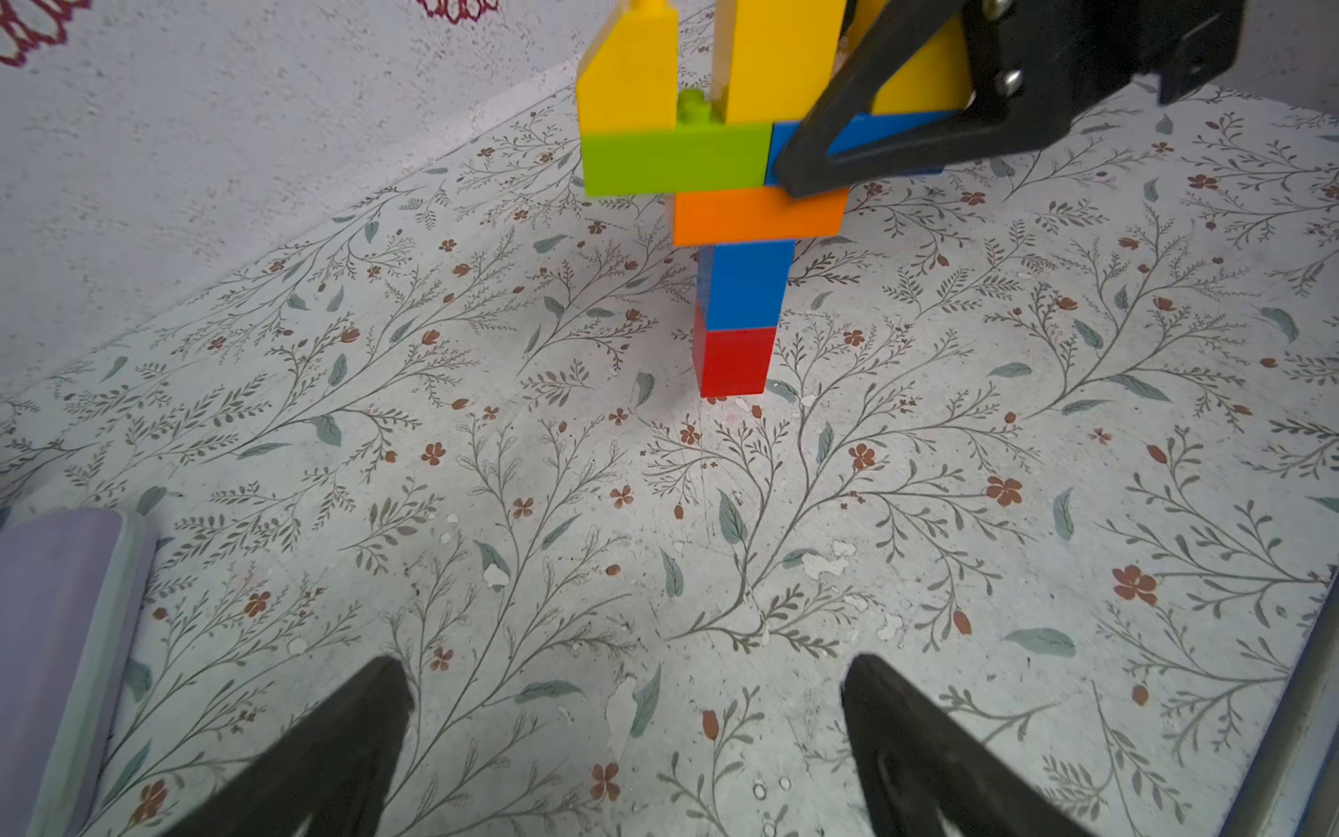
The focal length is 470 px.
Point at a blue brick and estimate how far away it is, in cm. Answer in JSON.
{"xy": [741, 271], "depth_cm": 17.2}
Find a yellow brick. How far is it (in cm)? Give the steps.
Location: (630, 62)
Endpoints: (578, 66), (677, 68)
Size in the image = √((677 - 578)² + (68 - 66)²) = 99 px
Physical size ≈ 2.7 cm
Distance = focal length · physical size / size in the image = 470 · 2.7 / 99 = 12.8 cm
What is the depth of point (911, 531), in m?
0.250
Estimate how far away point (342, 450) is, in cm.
32.8
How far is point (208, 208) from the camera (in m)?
0.438
